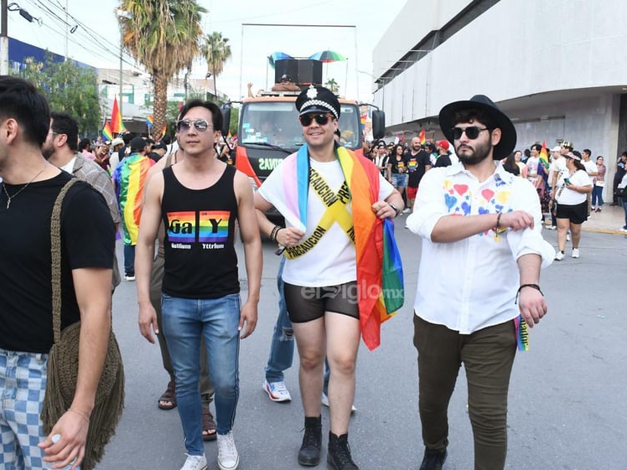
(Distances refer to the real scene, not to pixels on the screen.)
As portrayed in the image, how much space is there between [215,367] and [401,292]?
113 centimetres

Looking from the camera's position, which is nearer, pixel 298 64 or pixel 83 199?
pixel 83 199

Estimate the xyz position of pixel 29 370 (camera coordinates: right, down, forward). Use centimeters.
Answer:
(-93, 44, 204)

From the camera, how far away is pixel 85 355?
2029 millimetres

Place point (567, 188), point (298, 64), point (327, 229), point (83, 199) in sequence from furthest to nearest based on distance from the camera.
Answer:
1. point (298, 64)
2. point (567, 188)
3. point (327, 229)
4. point (83, 199)

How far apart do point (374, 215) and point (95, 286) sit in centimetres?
182

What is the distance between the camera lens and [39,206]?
2002 millimetres

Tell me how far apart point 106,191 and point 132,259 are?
13.7 feet

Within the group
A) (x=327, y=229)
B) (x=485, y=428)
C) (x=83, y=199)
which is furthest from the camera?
(x=327, y=229)

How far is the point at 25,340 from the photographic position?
6.72 ft

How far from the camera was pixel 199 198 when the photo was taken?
3.27m

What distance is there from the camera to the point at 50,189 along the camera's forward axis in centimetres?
204

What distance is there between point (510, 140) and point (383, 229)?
0.85m

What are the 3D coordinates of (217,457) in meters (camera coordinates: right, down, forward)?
(-0.55, 1.28, 3.64)

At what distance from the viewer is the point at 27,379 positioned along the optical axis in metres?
2.04

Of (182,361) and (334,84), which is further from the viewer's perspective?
(334,84)

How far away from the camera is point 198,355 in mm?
3397

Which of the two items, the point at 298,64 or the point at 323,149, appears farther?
the point at 298,64

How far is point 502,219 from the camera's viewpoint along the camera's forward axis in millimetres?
2809

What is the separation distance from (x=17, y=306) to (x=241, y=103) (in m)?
10.0

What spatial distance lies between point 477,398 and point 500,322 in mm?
373

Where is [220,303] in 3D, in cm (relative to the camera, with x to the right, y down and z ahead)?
(-49, 36, 331)

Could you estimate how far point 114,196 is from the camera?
444 centimetres
